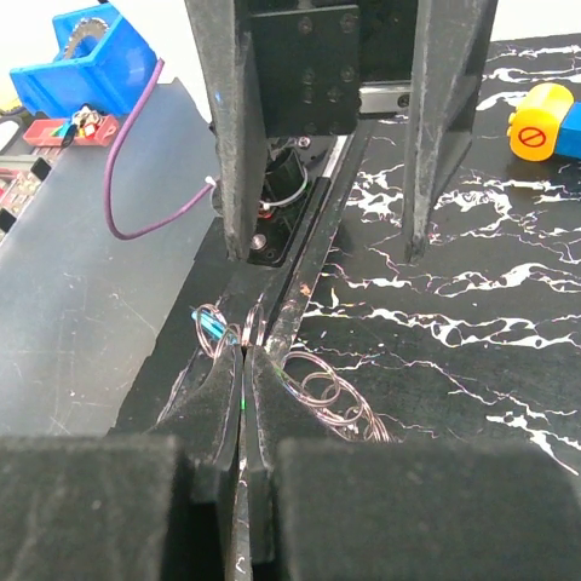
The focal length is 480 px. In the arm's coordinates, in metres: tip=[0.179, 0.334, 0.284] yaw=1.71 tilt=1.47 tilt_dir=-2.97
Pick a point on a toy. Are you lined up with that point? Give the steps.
Toy: at (548, 124)
Going straight down, the gripper lands at: (372, 510)
Offset right in the image: about 0.206 m
Offset up in the image: about 0.290 m
Image right, in the arm's axes = (cos(yaw), sin(yaw)) = (cos(1.71), sin(1.71)) = (-0.139, 0.990)
Image up, in the arm's axes = (-sin(yaw), cos(yaw)) = (-0.990, -0.139)
Move = offset right * image right + offset up * image up = 0.206 * (-0.139, 0.990) + 0.290 * (-0.990, -0.139) = (-0.316, 0.164) m
Target = tip + move = (0.179, 0.334) + (-0.316, 0.164) = (-0.137, 0.498) m
Length of the move = sqrt((-0.316)^2 + 0.164^2) = 0.356 m
Lined up (within 0.02 m)? 0.356 >= 0.02, so no
